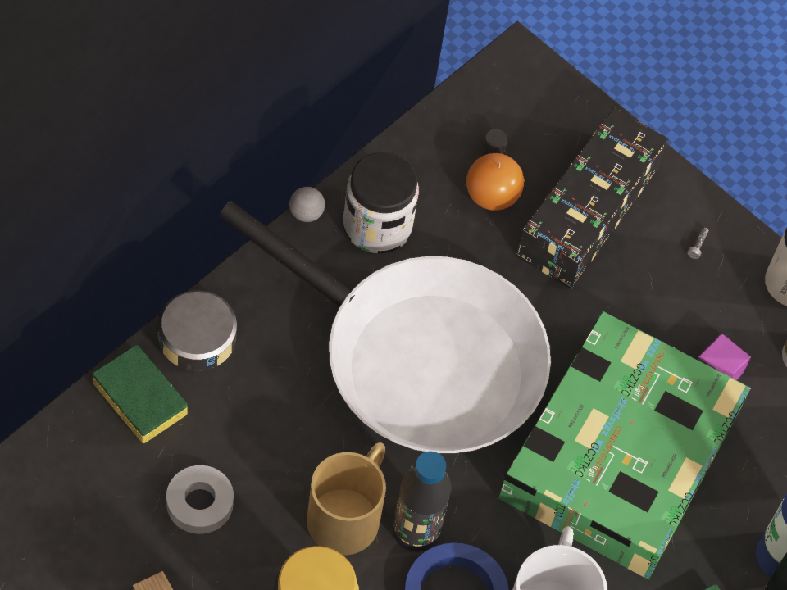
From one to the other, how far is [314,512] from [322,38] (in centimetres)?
59.7

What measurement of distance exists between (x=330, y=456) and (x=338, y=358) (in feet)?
0.514

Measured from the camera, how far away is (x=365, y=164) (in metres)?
2.456

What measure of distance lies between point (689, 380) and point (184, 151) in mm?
615

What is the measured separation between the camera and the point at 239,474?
2371 millimetres

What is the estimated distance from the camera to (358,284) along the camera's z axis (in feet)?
8.019

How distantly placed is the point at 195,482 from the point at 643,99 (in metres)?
1.422

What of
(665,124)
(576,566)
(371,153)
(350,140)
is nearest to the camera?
(576,566)

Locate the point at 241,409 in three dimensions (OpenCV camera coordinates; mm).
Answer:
(-164, 123, 2409)

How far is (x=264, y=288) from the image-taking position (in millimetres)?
2484

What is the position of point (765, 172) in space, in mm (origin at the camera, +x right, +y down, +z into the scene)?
(577, -190, 3479)

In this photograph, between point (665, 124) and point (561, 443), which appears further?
point (665, 124)

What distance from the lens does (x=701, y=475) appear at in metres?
2.345

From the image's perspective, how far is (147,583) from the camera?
7.437 ft

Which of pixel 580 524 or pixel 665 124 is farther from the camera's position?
pixel 665 124

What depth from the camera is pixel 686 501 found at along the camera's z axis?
7.643 feet

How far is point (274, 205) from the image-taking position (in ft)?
9.244
